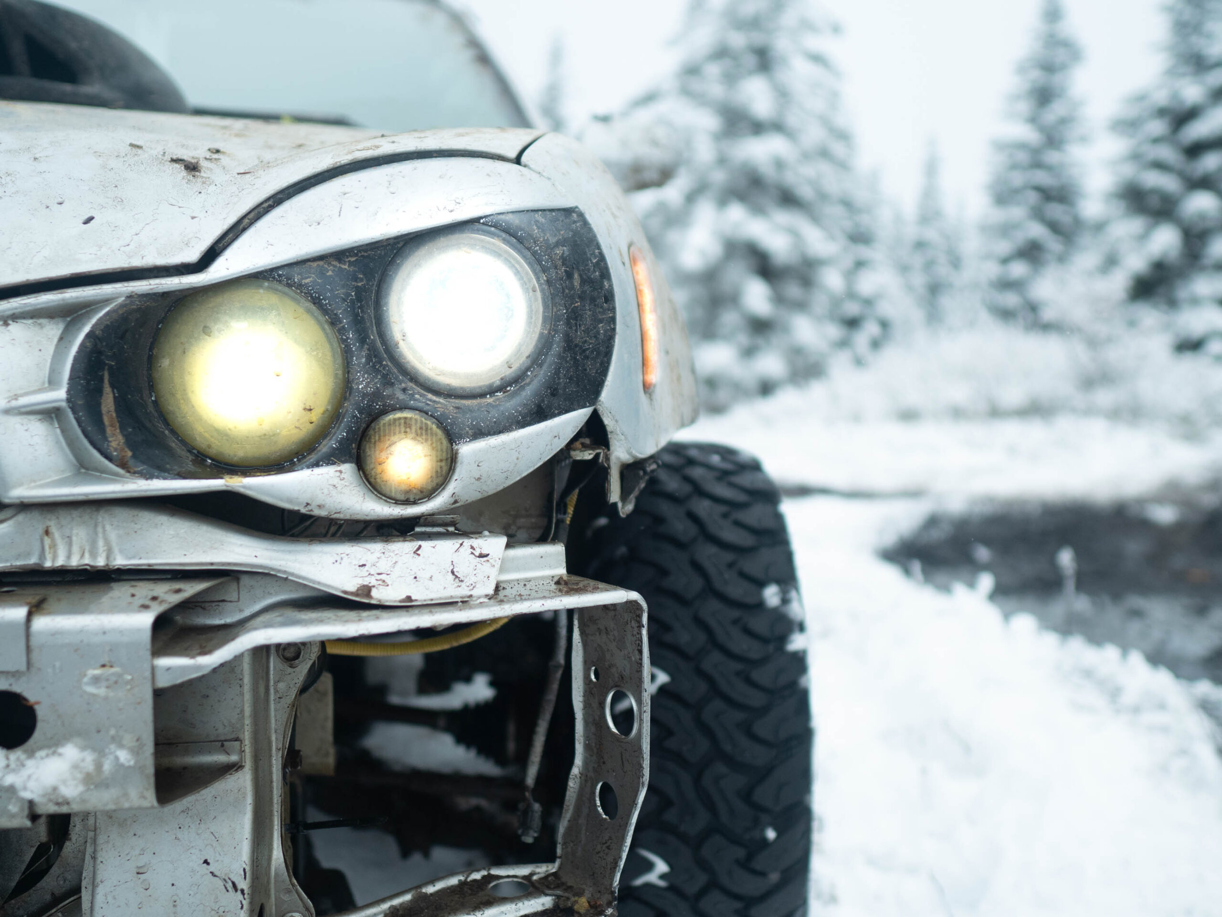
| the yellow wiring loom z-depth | 33 inches |
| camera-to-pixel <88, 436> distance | 24 inches |
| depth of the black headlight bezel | 26 inches |
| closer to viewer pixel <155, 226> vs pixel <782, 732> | pixel <155, 226> |
